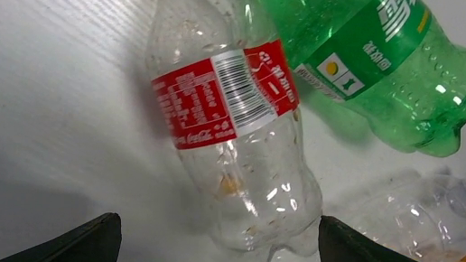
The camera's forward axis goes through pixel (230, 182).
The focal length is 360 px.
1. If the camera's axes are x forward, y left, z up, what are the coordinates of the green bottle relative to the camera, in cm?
(15.5, -5.8, 6.3)
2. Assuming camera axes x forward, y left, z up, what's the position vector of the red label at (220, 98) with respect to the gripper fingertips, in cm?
(-2.0, -0.2, 4.7)
